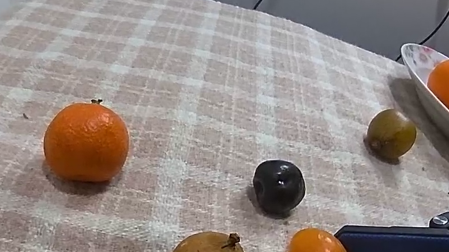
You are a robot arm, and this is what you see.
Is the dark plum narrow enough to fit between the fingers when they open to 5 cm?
yes
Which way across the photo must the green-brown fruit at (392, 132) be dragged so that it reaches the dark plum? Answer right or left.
left
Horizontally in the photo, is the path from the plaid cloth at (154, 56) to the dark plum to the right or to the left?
right
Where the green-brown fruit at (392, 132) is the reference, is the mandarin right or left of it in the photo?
left
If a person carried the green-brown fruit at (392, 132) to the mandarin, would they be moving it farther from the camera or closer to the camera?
closer
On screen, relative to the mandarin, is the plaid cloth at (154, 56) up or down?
up
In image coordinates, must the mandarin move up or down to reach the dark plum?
down
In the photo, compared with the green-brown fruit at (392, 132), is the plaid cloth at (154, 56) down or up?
up
